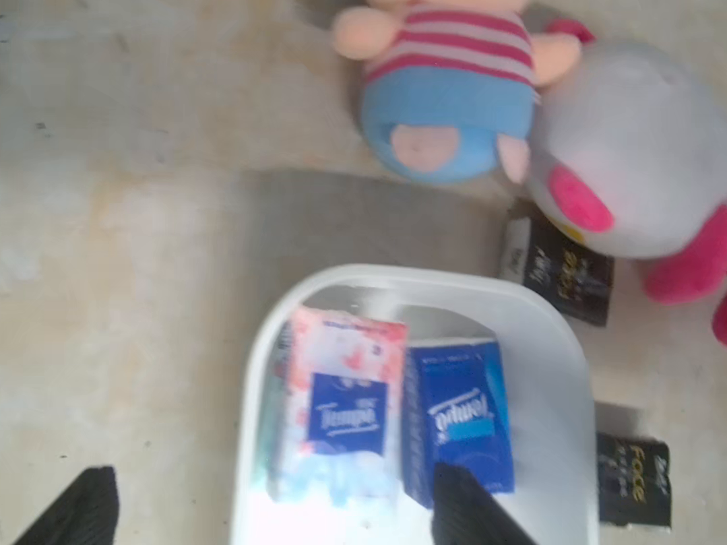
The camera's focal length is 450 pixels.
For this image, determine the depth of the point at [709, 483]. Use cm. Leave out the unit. 35.4
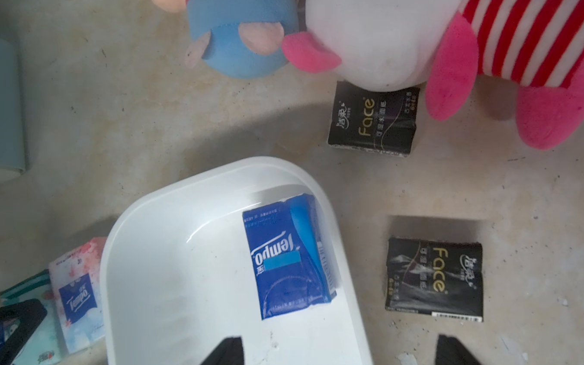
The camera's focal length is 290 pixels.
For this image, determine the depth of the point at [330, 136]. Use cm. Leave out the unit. 21.6
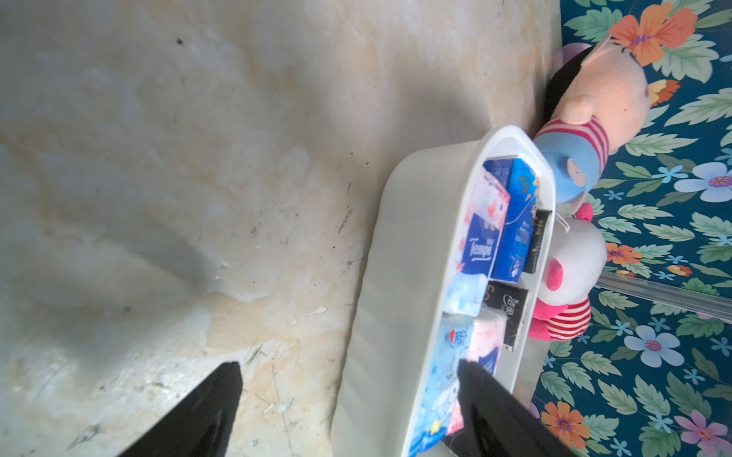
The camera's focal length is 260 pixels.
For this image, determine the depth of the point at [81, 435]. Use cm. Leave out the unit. 9.4
